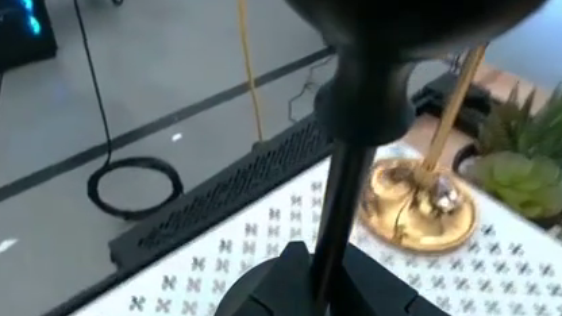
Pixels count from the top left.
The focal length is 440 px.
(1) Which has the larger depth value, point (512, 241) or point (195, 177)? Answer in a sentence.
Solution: I'd go with point (195, 177).
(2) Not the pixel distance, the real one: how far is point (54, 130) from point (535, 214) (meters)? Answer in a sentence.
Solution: That's roughly 1.83 m.
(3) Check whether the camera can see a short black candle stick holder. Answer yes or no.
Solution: Yes
